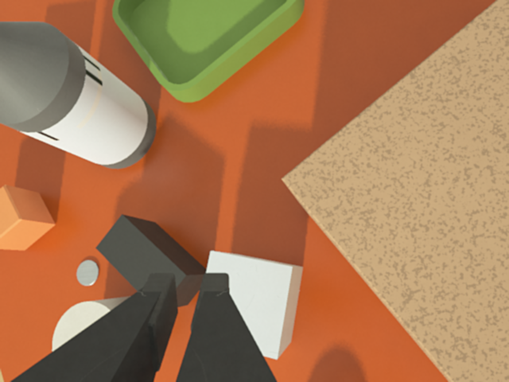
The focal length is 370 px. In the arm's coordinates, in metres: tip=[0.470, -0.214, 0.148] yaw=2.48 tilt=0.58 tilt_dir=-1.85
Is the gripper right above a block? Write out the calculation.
Block: pixel (262, 297)
Where the gripper would land: (257, 282)
Gap right in the picture ≈ 0.003 m
Gap up in the picture ≈ -0.009 m
Picture right, in the arm's axes = (cos(yaw), sin(yaw)) = (cos(2.48), sin(2.48)) = (-0.789, 0.614)
Picture up, in the arm's axes = (-sin(yaw), cos(yaw)) = (-0.614, -0.789)
Move = gap right × picture right + gap up × picture up = 0.003 × (-0.789, 0.614) + (-0.009) × (-0.614, -0.789) = (0.003, 0.009) m
Goal = tip + move = (0.470, -0.214) + (0.003, 0.009) = (0.473, -0.205) m
Length of the move = √(0.003² + 0.009²) = 0.009 m
Lined up (within 0.02 m)? 0.009 < 0.02, so yes
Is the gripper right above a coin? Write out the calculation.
Coin: pixel (87, 272)
Where the gripper would land: (257, 282)
Gap right in the picture ≈ -0.157 m
Gap up in the picture ≈ 0.005 m
Picture right, in the arm's axes = (cos(yaw), sin(yaw)) = (cos(2.48), sin(2.48)) = (-0.789, 0.614)
Picture up, in the arm's axes = (-sin(yaw), cos(yaw)) = (-0.614, -0.789)
Move = gap right × picture right + gap up × picture up = -0.157 × (-0.789, 0.614) + 0.005 × (-0.614, -0.789) = (0.121, -0.100) m
Goal = tip + move = (0.470, -0.214) + (0.121, -0.100) = (0.591, -0.314) m
Length of the move = √(0.121² + (-0.100)²) = 0.157 m
Lined up (within 0.02 m)? 0.157 ≥ 0.02, so no
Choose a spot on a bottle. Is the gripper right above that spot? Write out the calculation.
Bottle: pixel (69, 97)
Where the gripper would land: (257, 282)
Gap right in the picture ≈ -0.107 m
Gap up in the picture ≈ 0.109 m
Picture right, in the arm's axes = (cos(yaw), sin(yaw)) = (cos(2.48), sin(2.48)) = (-0.789, 0.614)
Picture up, in the arm's axes = (-sin(yaw), cos(yaw)) = (-0.614, -0.789)
Move = gap right × picture right + gap up × picture up = -0.107 × (-0.789, 0.614) + 0.109 × (-0.614, -0.789) = (0.017, -0.152) m
Goal = tip + move = (0.470, -0.214) + (0.017, -0.152) = (0.487, -0.366) m
Length of the move = √(0.017² + (-0.152)²) = 0.153 m
Lined up (within 0.02 m)? 0.153 ≥ 0.02, so no
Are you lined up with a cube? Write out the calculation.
Cube: pixel (21, 218)
Where the gripper would land: (257, 282)
Gap right in the picture ≈ -0.194 m
Gap up in the picture ≈ 0.046 m
Picture right, in the arm's axes = (cos(yaw), sin(yaw)) = (cos(2.48), sin(2.48)) = (-0.789, 0.614)
Picture up, in the arm's axes = (-sin(yaw), cos(yaw)) = (-0.614, -0.789)
Move = gap right × picture right + gap up × picture up = -0.194 × (-0.789, 0.614) + 0.046 × (-0.614, -0.789) = (0.125, -0.155) m
Goal = tip + move = (0.470, -0.214) + (0.125, -0.155) = (0.595, -0.369) m
Length of the move = √(0.125² + (-0.155)²) = 0.199 m
Lined up (within 0.02 m)? 0.199 ≥ 0.02, so no
